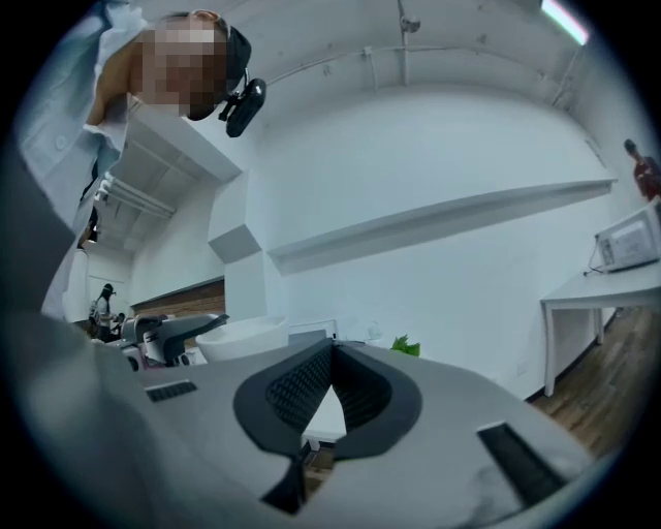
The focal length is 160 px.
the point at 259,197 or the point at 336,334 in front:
The point at 336,334
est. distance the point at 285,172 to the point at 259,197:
295 mm
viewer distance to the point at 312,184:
989 mm
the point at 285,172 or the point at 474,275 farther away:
The point at 285,172
